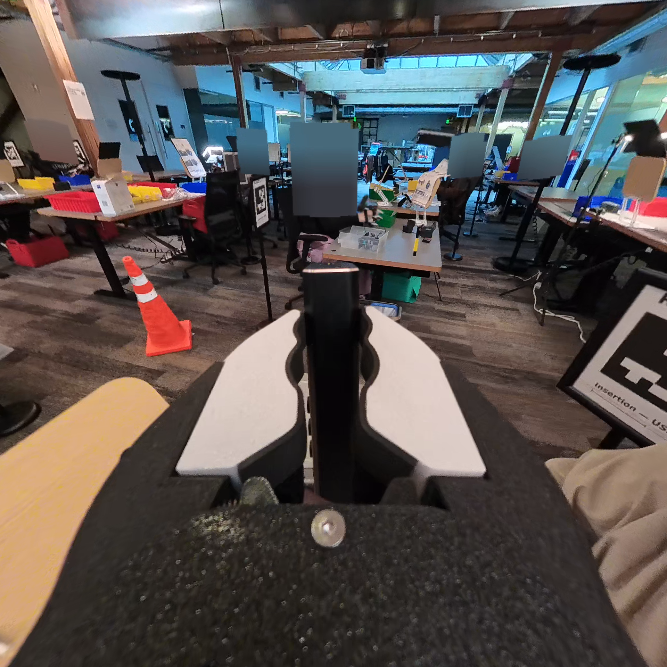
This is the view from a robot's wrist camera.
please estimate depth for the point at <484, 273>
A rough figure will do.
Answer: 3.4 m.
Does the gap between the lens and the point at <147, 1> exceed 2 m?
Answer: Yes.
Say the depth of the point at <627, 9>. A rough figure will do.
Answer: 4.0 m.
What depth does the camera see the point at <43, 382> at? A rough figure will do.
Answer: 1.8 m.
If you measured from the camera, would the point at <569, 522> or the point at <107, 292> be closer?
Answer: The point at <569, 522>.
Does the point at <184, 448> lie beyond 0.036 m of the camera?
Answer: Yes.
